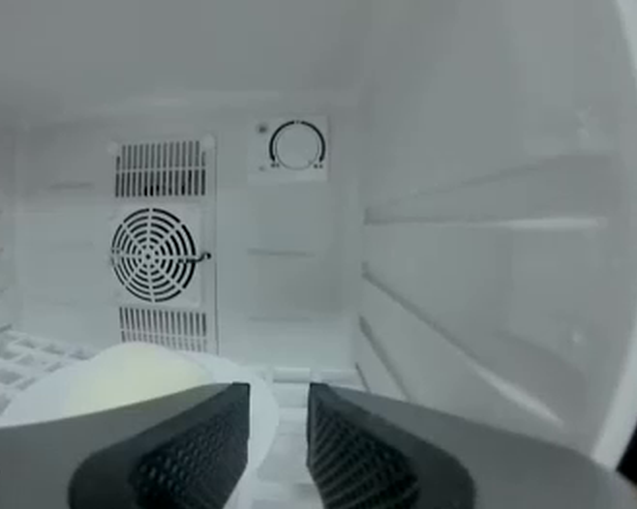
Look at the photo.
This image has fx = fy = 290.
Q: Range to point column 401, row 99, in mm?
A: 138 mm
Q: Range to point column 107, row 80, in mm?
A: 169 mm
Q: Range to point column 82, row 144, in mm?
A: 214 mm
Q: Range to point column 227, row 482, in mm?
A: 88 mm
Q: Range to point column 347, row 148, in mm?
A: 230 mm
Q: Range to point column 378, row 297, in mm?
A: 185 mm
